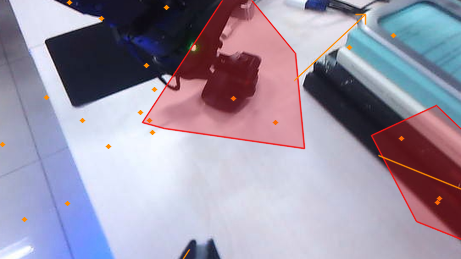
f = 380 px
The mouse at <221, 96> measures 6.2 cm across.
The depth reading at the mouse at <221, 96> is 50.5 cm.
